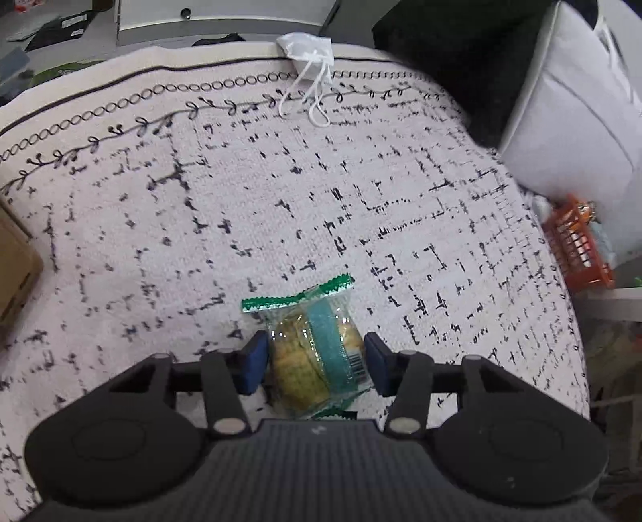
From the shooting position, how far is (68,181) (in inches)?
5.77

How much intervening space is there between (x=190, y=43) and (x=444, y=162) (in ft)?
3.627

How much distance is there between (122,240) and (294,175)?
0.401 ft

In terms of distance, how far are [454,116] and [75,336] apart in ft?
1.392

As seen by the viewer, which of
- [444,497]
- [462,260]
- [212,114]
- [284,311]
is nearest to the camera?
[444,497]

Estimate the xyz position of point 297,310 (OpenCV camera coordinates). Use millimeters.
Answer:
(-10, 22, 150)

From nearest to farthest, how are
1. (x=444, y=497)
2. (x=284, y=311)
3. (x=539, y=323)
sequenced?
(x=444, y=497)
(x=284, y=311)
(x=539, y=323)

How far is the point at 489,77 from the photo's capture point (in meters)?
0.258

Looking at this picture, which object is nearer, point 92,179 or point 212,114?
point 92,179

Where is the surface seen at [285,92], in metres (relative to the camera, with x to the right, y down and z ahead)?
(-0.029, -0.156, 0.233)

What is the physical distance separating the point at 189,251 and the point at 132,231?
39mm

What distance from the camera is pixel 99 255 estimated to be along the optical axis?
142 millimetres

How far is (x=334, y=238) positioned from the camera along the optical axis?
0.196 meters

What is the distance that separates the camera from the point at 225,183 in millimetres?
183

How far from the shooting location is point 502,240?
0.872ft

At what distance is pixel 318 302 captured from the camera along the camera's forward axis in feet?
0.491

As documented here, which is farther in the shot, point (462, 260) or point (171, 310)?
point (462, 260)

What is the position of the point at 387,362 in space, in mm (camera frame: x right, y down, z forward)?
(26, 36, 107)

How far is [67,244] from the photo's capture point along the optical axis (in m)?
0.135

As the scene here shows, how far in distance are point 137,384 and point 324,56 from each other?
0.890 ft

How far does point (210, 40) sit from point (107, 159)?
38.78 inches

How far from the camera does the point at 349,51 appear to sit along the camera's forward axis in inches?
11.48

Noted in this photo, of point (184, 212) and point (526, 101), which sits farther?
point (526, 101)
